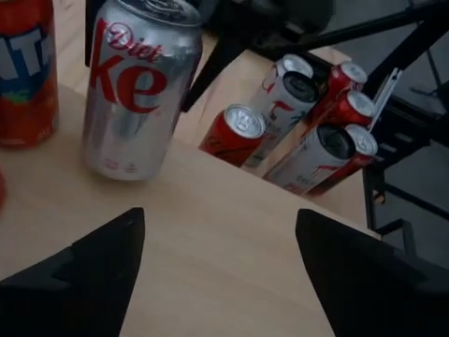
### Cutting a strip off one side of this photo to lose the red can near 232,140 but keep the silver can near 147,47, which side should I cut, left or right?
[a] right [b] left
a

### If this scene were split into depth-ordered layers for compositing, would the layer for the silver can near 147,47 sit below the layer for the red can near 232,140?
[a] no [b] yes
a

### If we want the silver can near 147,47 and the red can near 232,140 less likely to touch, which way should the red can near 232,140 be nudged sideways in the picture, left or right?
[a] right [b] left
a

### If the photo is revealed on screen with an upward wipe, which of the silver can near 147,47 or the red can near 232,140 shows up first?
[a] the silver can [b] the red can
b

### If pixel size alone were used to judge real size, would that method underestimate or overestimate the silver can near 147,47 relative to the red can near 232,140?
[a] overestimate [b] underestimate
a

